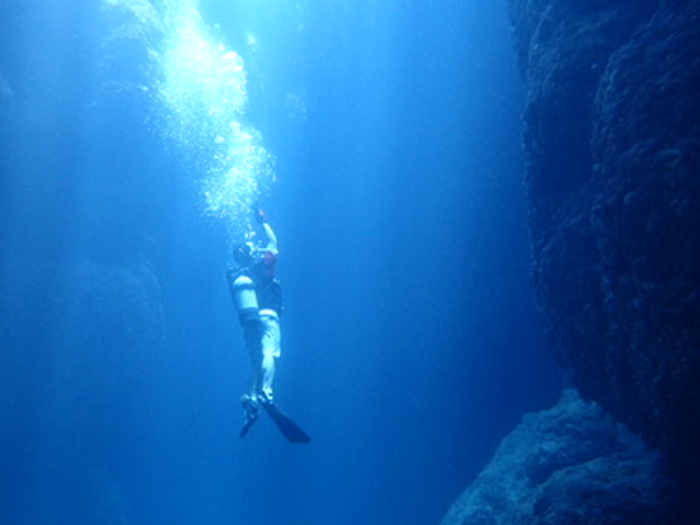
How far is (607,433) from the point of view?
27.8 ft

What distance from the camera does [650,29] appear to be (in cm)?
487

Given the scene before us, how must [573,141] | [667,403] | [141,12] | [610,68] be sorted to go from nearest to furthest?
[667,403] < [610,68] < [573,141] < [141,12]

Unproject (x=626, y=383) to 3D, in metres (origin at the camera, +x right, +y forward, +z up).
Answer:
(2.54, 5.08, -1.13)

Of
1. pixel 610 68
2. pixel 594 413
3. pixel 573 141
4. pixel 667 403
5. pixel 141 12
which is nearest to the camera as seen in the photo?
pixel 667 403

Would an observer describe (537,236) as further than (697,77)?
Yes

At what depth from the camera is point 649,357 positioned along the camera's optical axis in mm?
4354

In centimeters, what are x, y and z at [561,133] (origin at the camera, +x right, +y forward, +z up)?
(226, 601, 138)

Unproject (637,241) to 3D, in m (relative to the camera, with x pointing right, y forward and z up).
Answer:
(2.25, 4.38, 0.16)

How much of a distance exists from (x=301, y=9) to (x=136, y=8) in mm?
8324

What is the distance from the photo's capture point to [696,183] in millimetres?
3922

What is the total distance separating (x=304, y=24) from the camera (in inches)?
806

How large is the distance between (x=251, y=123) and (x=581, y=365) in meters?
18.0

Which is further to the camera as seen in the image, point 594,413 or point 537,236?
point 594,413

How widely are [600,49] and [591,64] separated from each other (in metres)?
0.16

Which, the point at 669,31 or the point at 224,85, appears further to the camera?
the point at 224,85

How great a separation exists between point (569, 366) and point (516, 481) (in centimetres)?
504

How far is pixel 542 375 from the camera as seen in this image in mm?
18770

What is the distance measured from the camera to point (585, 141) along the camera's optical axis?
584 centimetres

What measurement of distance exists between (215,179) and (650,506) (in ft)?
57.7

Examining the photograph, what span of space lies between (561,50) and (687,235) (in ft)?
9.64

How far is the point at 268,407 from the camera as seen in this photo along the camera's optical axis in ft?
23.1

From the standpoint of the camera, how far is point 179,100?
49.9 ft
